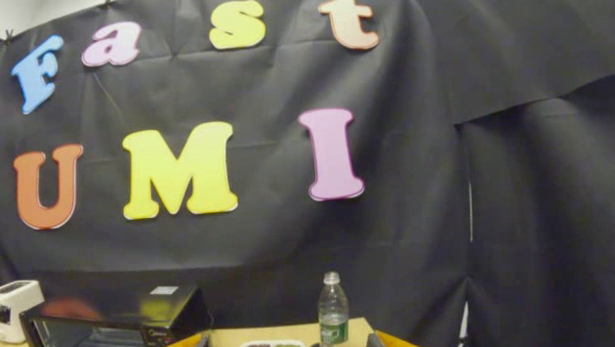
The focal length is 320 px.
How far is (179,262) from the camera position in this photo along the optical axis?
0.785 meters

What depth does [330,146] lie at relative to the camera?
2.862ft

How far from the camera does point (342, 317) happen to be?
0.565 meters

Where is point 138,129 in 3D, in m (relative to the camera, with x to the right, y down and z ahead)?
(-0.496, -0.164, 0.825)

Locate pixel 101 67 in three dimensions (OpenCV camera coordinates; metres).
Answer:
(-0.675, -0.437, 0.833)

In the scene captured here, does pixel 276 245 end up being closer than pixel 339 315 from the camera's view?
No

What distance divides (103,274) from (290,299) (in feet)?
1.867

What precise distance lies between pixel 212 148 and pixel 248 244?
32.3 cm

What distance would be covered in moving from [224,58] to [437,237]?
89.4 cm

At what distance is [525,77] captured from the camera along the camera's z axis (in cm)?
60.0

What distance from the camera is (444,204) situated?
0.879 m

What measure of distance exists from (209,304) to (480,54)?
113.3 centimetres

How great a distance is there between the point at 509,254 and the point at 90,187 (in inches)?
47.86

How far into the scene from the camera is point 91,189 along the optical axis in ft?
2.527

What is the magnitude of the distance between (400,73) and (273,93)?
412 mm

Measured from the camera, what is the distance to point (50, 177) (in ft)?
2.435

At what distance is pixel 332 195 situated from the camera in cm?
85.5

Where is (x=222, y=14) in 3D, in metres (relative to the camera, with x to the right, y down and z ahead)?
(-0.272, -0.631, 0.915)

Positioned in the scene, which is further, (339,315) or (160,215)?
(160,215)

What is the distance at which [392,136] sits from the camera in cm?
91.4
